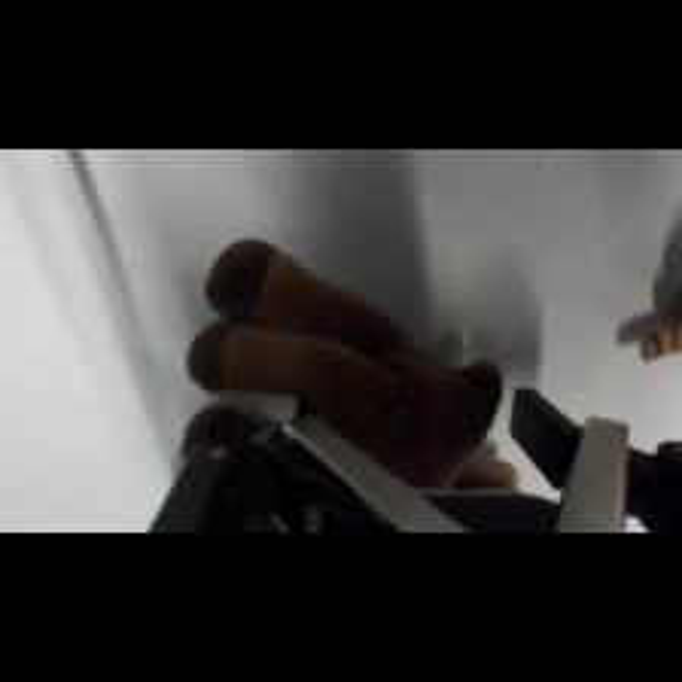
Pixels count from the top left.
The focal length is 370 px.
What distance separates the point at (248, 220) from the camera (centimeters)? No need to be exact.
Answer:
15
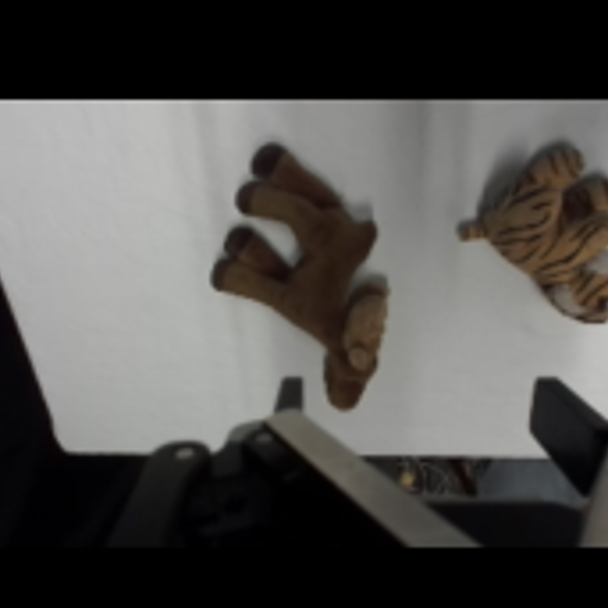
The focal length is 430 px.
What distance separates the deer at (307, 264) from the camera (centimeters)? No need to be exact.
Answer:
36
